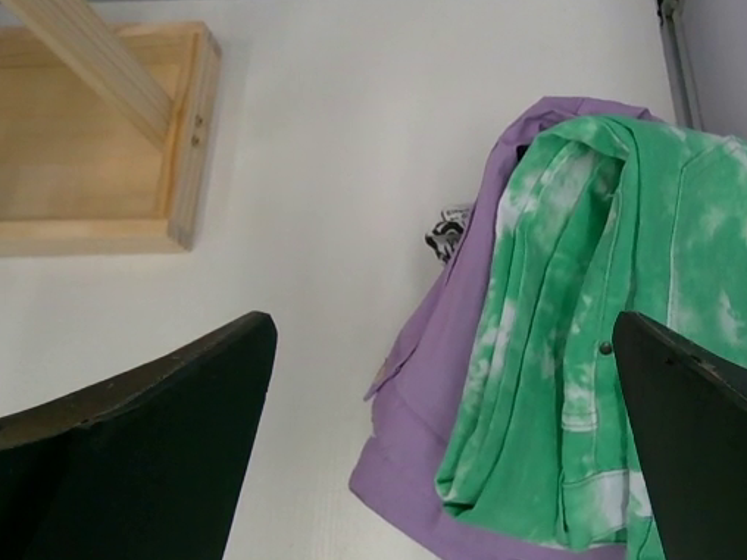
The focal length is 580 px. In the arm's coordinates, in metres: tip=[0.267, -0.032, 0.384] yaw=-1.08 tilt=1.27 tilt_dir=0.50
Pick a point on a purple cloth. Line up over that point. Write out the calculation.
Purple cloth: pixel (416, 390)
Spot straight below the gripper: (453, 419)
Error right in the picture: about -0.023 m
Error up in the picture: about 0.018 m
Picture right, in the arm's axes = (cos(yaw), sin(yaw)) = (cos(-1.08), sin(-1.08)) = (0.471, -0.882)
Picture up, in the arm's axes = (-sin(yaw), cos(yaw)) = (0.882, 0.471)
Move = error right * picture right + error up * picture up = -0.023 * (0.471, -0.882) + 0.018 * (0.882, 0.471) = (0.005, 0.029) m
Goal = tip + move = (0.267, -0.032) + (0.005, 0.029) = (0.272, -0.003) m
Length of the move = sqrt(0.005^2 + 0.029^2) = 0.029 m
Lined up before moving (within 0.02 m)? 0.029 >= 0.02, so no
